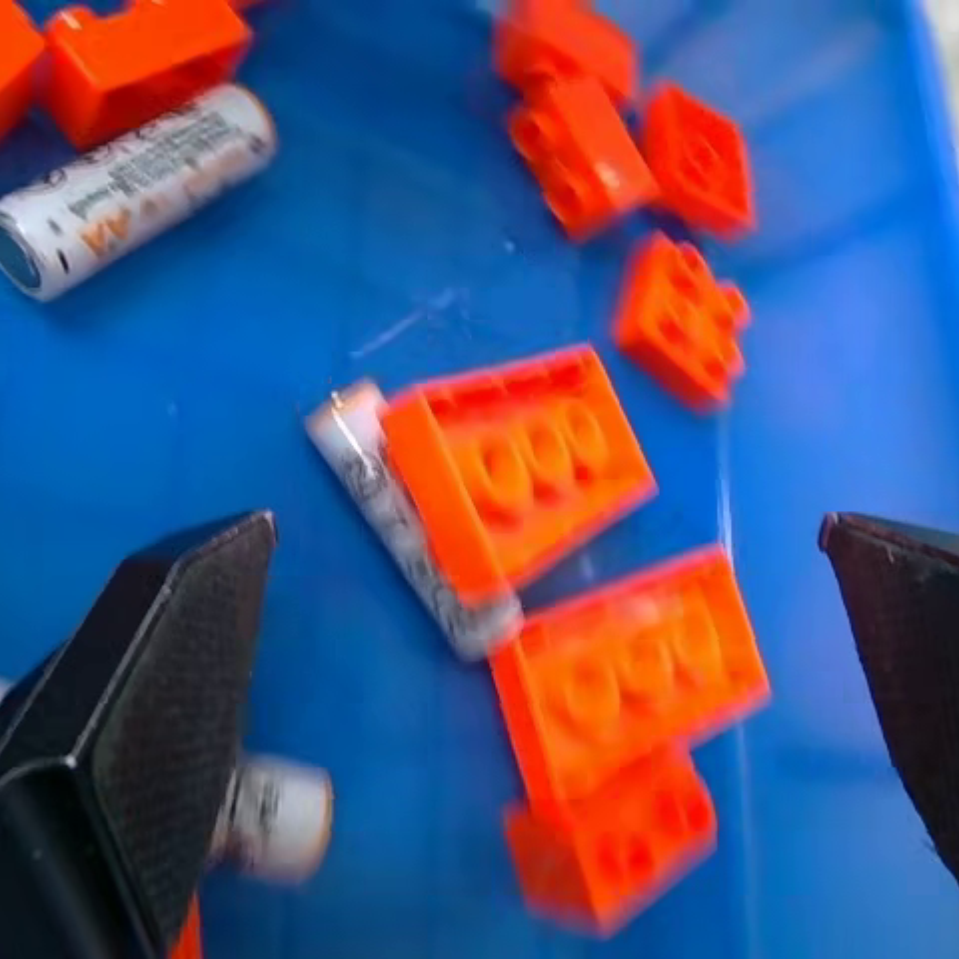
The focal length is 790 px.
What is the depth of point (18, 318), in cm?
12.0
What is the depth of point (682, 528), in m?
0.17
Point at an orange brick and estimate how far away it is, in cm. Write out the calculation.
Position in the image: (522, 460)
Edges: (473, 372), (565, 554)
Apparent size = sqrt((565 - 473)^2 + (554 - 372)^2) = 204 px
True size: about 3.4 cm
Depth = focal length * true size / apparent size = 790 * 3.4 / 204 = 13.2 cm
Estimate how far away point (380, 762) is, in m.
0.13
